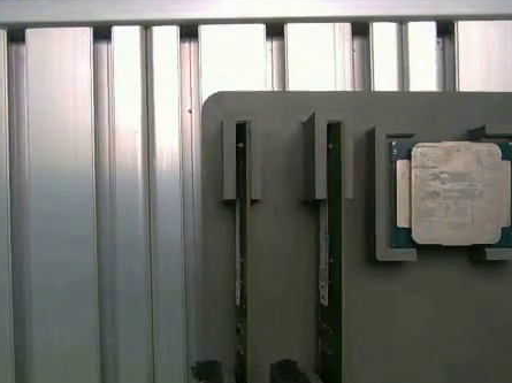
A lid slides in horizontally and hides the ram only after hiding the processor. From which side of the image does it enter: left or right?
Right

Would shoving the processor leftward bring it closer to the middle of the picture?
Yes

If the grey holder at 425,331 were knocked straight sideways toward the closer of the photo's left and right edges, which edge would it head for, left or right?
Right

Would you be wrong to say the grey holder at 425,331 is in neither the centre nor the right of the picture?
Yes

